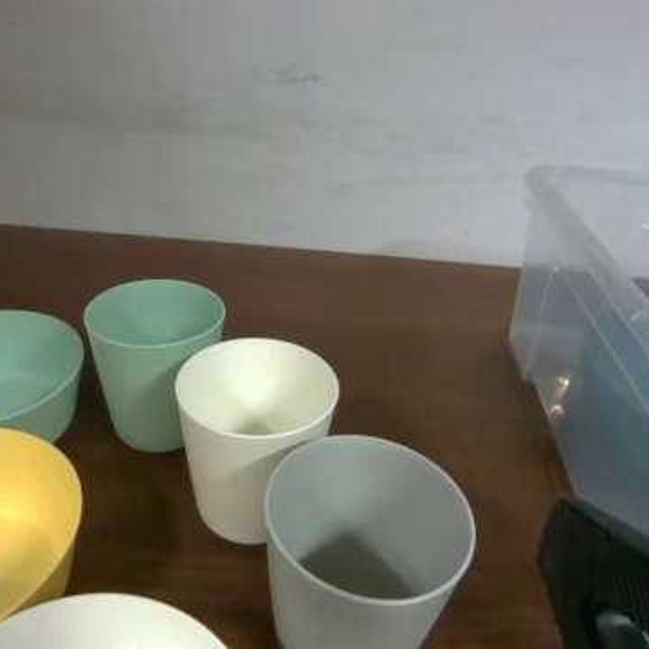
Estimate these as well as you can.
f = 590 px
1. does the tool need to go right to center on the green cup seen at (152, 321)
Answer yes or no.
No
2. By how much should the gripper move forward to bring its tips level with the green cup seen at (152, 321)?
26.4 cm
